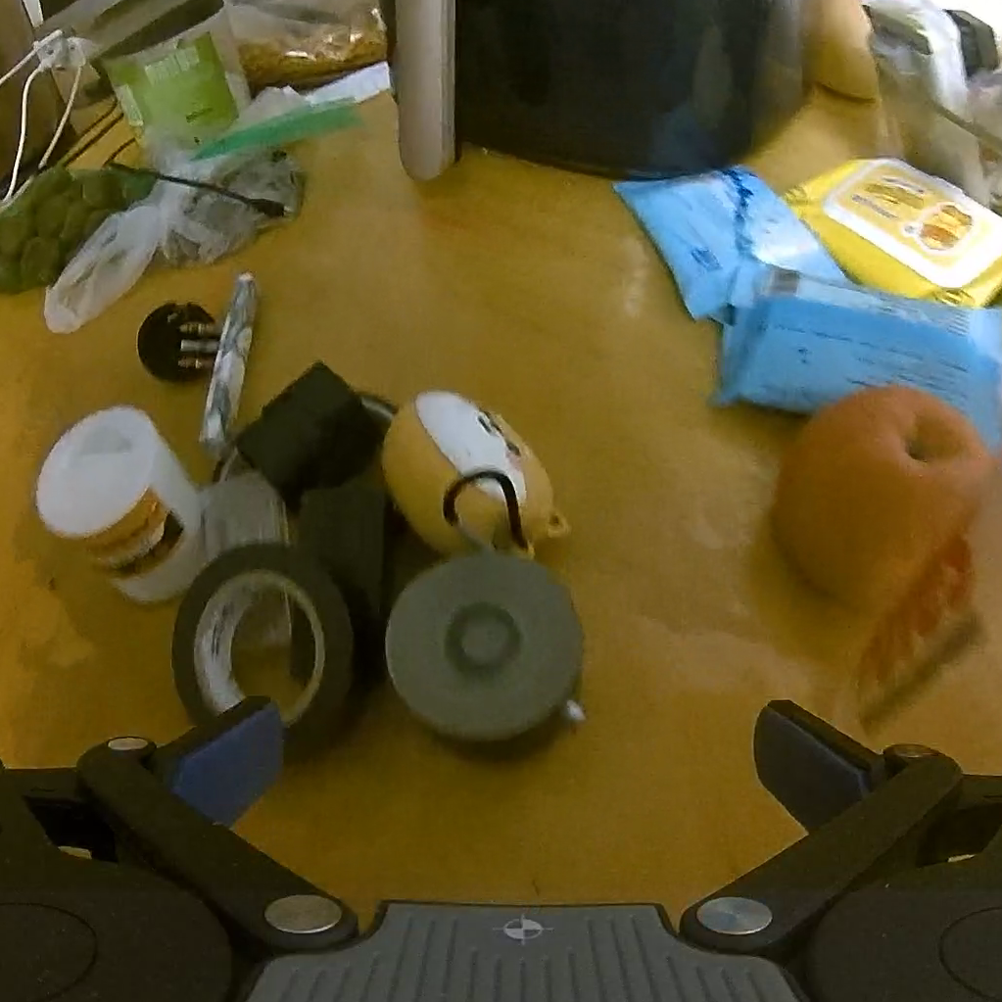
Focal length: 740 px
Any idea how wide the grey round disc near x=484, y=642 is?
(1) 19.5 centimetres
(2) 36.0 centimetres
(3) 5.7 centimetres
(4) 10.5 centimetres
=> (3)
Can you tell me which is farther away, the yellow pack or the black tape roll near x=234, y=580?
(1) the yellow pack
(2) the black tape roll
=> (1)
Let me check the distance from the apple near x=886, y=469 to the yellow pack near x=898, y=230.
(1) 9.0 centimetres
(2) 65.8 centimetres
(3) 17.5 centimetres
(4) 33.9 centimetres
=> (3)
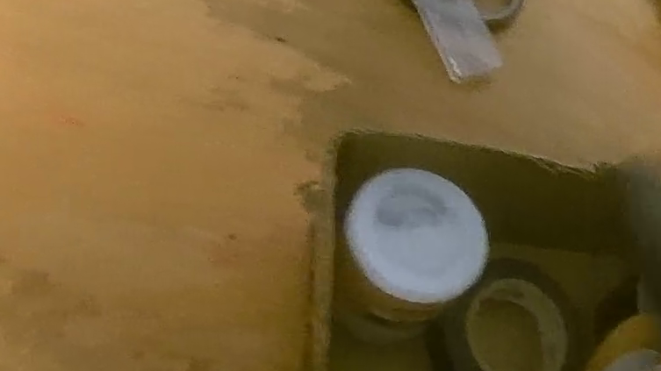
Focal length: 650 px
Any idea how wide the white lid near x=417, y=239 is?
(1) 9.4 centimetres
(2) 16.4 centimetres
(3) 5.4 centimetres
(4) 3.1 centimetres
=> (3)
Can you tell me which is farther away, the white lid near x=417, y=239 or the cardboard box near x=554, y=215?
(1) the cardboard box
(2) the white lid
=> (1)
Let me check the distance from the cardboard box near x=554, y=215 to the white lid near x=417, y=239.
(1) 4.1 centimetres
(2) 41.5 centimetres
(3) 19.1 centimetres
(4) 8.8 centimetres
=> (4)
